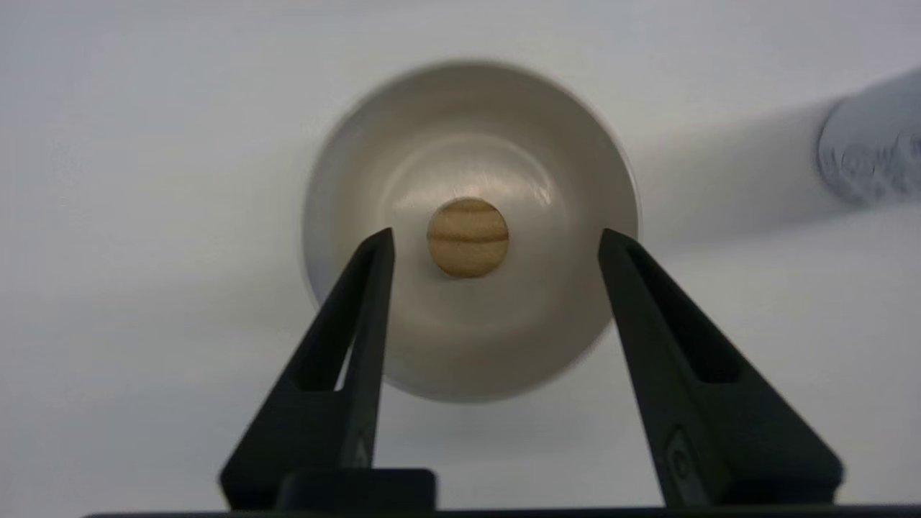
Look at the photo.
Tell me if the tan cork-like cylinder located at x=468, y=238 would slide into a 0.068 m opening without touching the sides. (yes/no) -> Yes
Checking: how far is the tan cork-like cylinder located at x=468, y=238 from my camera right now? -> 0.204 m
